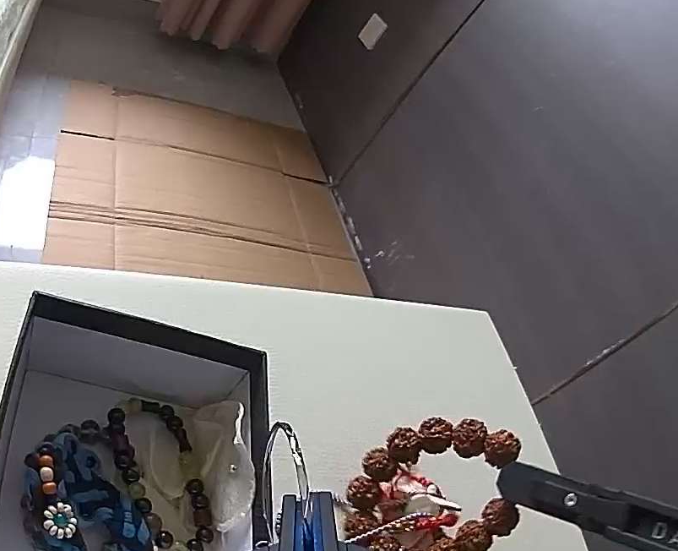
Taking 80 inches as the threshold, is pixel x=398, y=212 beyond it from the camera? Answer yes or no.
no
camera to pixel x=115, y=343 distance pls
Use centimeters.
Looks like 20.5 centimeters.
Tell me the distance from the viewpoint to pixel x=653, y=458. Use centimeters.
That's 60.9 centimeters.
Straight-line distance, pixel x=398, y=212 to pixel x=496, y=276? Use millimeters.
approx 312 millimeters
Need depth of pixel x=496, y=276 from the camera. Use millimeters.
About 912 millimeters.
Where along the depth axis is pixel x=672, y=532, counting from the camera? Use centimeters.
About 13.3 centimeters.
